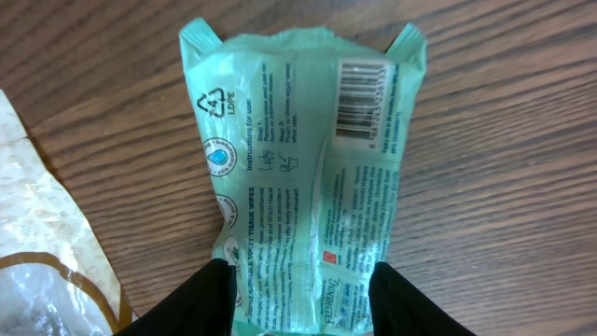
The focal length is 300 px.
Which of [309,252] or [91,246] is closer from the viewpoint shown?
[309,252]

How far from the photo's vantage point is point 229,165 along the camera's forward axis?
0.336ft

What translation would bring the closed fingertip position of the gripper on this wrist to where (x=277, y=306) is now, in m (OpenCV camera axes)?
(-0.007, 0.018, 0.019)

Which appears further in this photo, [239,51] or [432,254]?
[432,254]

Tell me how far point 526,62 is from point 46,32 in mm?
188

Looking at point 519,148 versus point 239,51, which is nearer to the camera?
point 239,51

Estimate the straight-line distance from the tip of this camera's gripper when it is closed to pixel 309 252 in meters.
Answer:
0.016

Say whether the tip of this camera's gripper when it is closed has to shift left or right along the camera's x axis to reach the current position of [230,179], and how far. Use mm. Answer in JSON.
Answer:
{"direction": "left", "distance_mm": 22}

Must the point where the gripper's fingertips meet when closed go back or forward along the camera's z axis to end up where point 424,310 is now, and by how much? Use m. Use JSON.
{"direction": "back", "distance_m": 0.031}

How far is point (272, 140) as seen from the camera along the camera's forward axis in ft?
0.326

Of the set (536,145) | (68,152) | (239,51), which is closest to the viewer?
(239,51)

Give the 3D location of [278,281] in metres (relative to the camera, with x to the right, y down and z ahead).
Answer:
(-0.008, 0.041, 0.112)

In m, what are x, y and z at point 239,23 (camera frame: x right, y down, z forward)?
(-0.023, -0.055, 0.115)

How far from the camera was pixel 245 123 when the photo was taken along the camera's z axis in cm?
9.8

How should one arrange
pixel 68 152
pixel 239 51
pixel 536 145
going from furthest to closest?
1. pixel 68 152
2. pixel 536 145
3. pixel 239 51

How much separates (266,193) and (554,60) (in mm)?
112

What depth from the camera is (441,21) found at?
107 mm

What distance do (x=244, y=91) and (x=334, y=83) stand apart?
0.028m

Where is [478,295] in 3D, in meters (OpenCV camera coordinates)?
(0.082, 0.058, 0.137)

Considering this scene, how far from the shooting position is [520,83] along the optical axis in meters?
0.110

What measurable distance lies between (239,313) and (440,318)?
0.259 ft

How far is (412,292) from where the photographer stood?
0.072 metres

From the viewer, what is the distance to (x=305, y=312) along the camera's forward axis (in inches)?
4.57

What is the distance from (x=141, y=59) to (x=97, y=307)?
0.123 m

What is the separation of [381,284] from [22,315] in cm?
18.1

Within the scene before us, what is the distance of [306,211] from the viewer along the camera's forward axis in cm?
10.5

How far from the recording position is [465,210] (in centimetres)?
12.6
